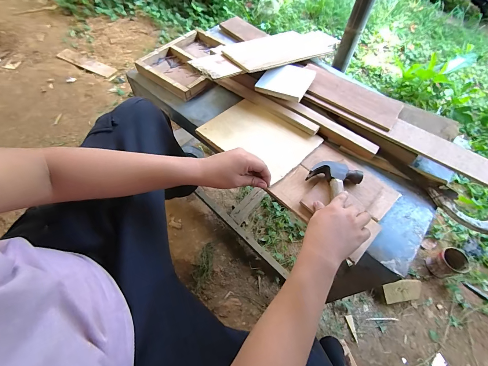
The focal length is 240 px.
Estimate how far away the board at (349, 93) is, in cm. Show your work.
Edges: (306, 67), (402, 107)
Actual size ≈ 29.3 cm
Apparent size = √((402 - 306)² + (107 - 67)²) = 104 px
Distance = focal length · actual size / apparent size = 240 · 29.3 / 104 = 67.6 cm
